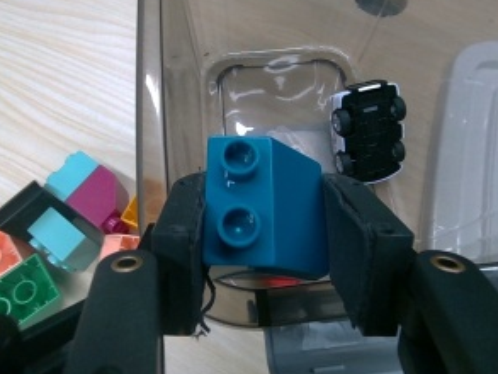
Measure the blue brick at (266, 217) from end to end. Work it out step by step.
Real size: about 3.0 cm
Edges: (265, 269), (269, 138)
Size in pixels = sqrt((269 - 265)^2 + (269 - 138)^2) = 131 px
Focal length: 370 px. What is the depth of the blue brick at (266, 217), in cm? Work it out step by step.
Distance from the camera = focal length * real size / size in pixels = 370 * 3.0 / 131 = 8.5 cm
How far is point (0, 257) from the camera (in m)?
0.22
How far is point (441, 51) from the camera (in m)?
0.31
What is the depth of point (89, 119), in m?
0.29
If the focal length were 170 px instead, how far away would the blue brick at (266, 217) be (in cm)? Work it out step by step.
Distance from the camera = focal length * real size / size in pixels = 170 * 3.0 / 131 = 3.9 cm
